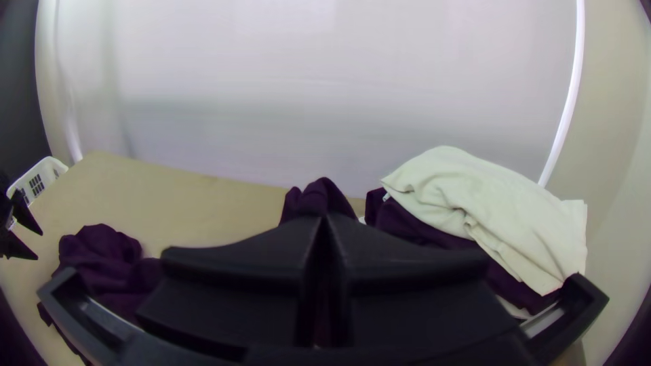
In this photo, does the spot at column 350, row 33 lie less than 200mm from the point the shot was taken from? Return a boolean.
False
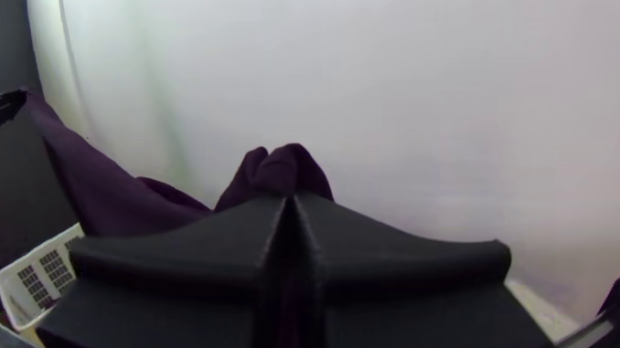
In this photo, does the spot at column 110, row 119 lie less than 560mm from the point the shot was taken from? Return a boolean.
False
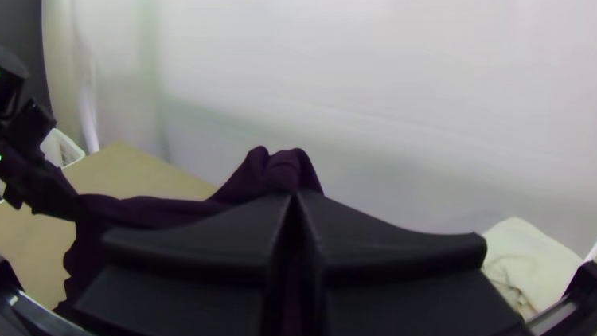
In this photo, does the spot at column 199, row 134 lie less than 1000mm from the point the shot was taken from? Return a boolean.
True
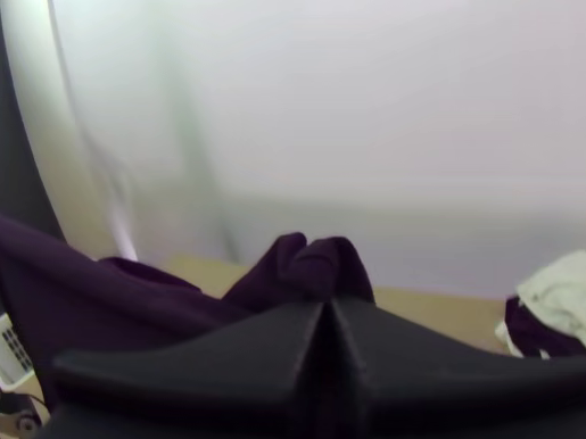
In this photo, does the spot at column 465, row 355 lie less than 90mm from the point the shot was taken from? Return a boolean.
True
